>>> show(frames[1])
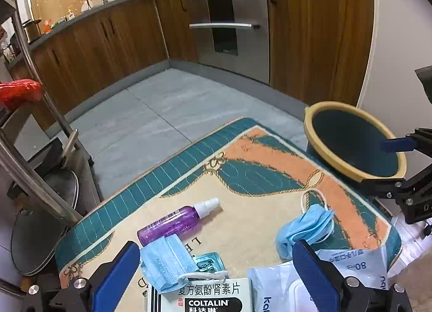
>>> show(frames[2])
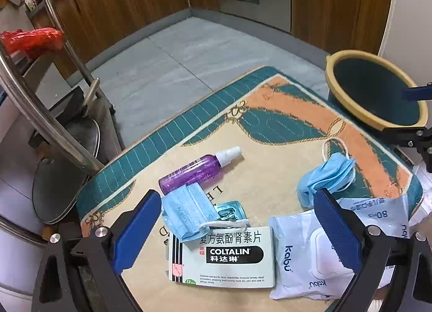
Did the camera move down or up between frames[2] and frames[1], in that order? up
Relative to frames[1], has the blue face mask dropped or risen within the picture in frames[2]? risen
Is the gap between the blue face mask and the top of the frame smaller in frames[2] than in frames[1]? yes
